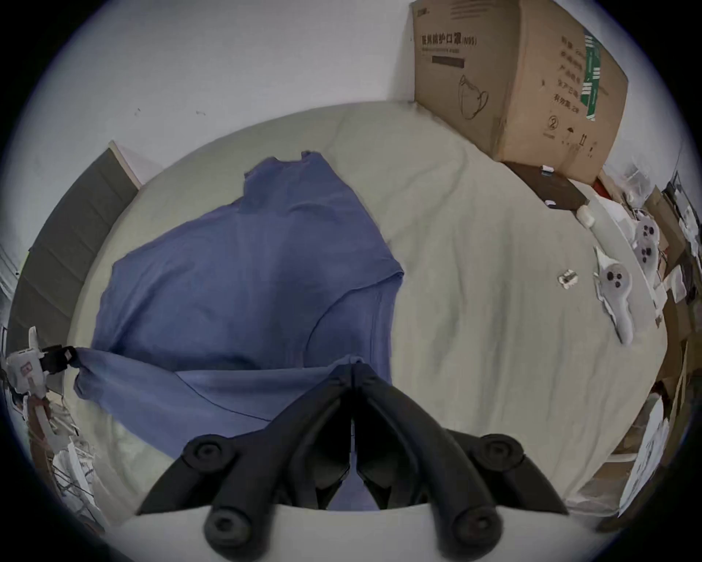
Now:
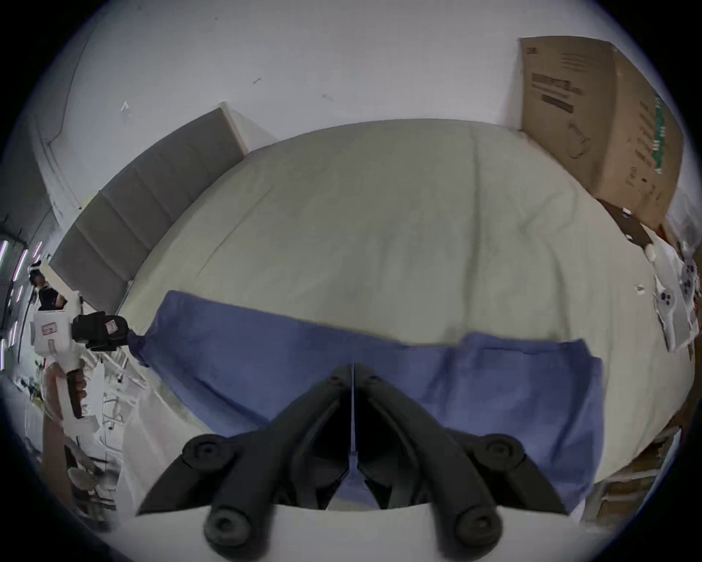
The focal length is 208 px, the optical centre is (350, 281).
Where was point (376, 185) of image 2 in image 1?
[200, 225]
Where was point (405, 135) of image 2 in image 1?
[265, 140]
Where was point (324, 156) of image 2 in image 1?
[183, 188]
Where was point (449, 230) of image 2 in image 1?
[239, 277]
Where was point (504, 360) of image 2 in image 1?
hidden
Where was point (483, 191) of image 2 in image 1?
[307, 200]
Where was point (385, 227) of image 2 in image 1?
[188, 285]
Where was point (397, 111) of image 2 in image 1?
[273, 110]
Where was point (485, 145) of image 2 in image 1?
[349, 129]
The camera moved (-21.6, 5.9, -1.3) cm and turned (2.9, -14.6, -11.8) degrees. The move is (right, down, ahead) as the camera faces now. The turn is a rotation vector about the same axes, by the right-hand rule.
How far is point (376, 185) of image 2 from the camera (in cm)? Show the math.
Match in image 1: (200, 225)
Lens distortion: too large to triangulate
Depth ≈ 38.7 cm
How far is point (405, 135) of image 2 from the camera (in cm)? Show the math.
Match in image 1: (265, 140)
Lens distortion: too large to triangulate
Depth ≈ 56.8 cm
